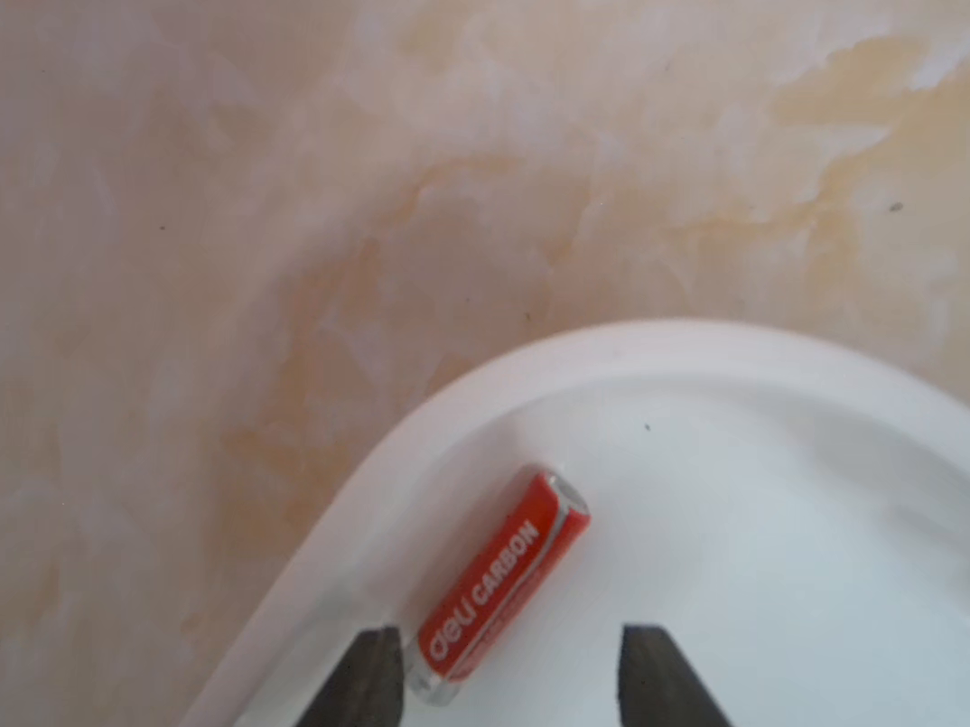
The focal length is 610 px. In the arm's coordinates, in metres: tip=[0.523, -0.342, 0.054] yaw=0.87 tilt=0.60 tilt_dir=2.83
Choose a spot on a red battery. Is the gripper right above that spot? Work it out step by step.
Red battery: pixel (524, 551)
Spot straight below the gripper: (540, 597)
Error right in the picture ≈ -0.002 m
Error up in the picture ≈ 0.009 m
Picture right, in the arm's axes = (cos(yaw), sin(yaw)) = (cos(0.87), sin(0.87)) = (0.645, 0.764)
Picture up, in the arm's axes = (-sin(yaw), cos(yaw)) = (-0.764, 0.645)
Move = error right × picture right + error up × picture up = -0.002 × (0.645, 0.764) + 0.009 × (-0.764, 0.645) = (-0.008, 0.004) m
New position = tip + move = (0.523, -0.342) + (-0.008, 0.004) = (0.515, -0.338) m
Distance to move = √((-0.008)² + 0.004²) = 0.009 m
Lined up (within 0.02 m)? 0.009 < 0.02, so yes
